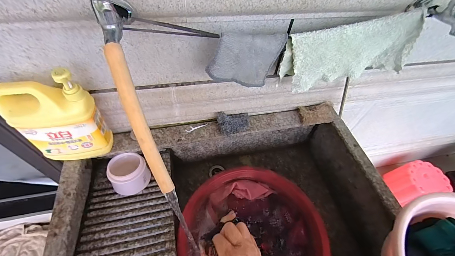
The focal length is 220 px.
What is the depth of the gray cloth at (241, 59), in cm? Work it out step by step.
Endpoints: (205, 71), (287, 34)
Physical span ~ 17.7 cm
Apparent span = sqrt((287 - 205)**2 + (71 - 34)**2) = 90 px
Distance = focal length * physical span / apparent span = 220 * 17.7 / 90 = 43.3 cm
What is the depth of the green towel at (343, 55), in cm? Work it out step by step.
Endpoints: (279, 66), (417, 38)
Physical span ~ 30.5 cm
Apparent span = sqrt((417 - 279)**2 + (66 - 38)**2) = 141 px
Distance = focal length * physical span / apparent span = 220 * 30.5 / 141 = 47.6 cm
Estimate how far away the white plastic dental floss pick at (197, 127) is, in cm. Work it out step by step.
Endpoints: (186, 131), (207, 123)
Physical span ~ 6.7 cm
Apparent span = sqrt((207 - 186)**2 + (131 - 123)**2) = 22 px
Distance = focal length * physical span / apparent span = 220 * 6.7 / 22 = 67.0 cm
